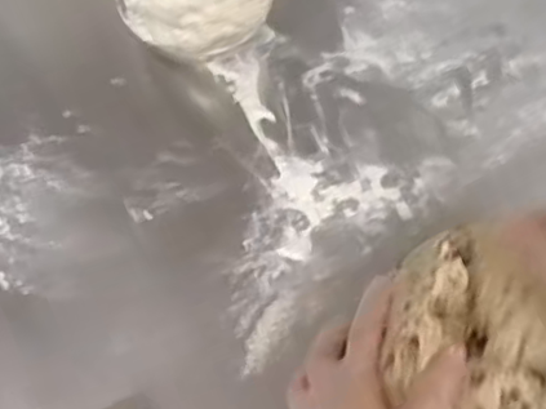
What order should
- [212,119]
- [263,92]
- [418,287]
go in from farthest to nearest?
[212,119], [263,92], [418,287]

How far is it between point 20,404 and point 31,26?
1.242 feet

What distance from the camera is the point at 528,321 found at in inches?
17.83

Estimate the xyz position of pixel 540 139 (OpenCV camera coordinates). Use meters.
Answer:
(0.200, -0.048, 0.596)

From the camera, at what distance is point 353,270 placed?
56.9 centimetres

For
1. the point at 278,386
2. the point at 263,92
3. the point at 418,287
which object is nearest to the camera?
the point at 418,287

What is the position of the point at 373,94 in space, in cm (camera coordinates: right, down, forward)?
(7.5, -8.1, 60.1)

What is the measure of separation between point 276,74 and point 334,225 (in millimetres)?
127

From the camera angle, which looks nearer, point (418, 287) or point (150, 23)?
point (418, 287)

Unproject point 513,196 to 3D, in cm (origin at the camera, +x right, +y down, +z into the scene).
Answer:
(17.6, -0.6, 58.2)

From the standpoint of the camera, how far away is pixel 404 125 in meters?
0.59

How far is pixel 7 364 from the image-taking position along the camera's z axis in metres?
0.56

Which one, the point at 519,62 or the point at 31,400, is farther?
the point at 519,62

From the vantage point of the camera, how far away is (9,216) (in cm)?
58.7

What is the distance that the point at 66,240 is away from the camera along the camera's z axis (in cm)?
58.1

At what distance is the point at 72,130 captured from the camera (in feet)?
1.97

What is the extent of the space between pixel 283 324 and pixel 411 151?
0.16m

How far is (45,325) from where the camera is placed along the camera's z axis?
1.848ft

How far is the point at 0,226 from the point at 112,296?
0.10 metres

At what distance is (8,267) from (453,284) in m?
0.31

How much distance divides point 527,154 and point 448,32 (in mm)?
113

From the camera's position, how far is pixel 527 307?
1.499ft

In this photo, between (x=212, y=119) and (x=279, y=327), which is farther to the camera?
(x=212, y=119)
